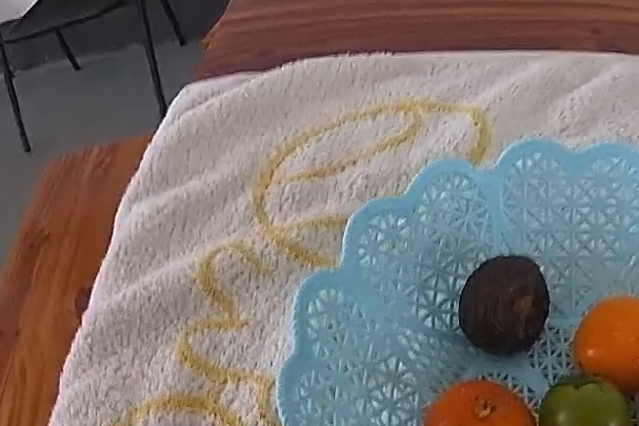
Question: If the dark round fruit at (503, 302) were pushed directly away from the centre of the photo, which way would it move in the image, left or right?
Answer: Right.

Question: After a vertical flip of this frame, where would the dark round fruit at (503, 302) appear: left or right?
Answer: Right.

